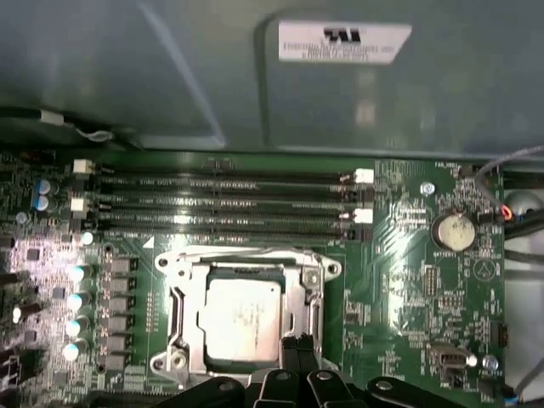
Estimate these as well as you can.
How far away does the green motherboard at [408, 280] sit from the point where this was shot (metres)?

About 0.19 m.

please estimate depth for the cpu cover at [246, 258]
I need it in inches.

About 7 in.

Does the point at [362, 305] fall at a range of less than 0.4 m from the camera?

Yes.

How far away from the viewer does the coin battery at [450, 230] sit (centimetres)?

About 18 cm.

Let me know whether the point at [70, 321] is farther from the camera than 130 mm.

Yes.

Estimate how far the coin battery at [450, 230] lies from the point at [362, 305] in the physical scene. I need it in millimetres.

About 63 mm.

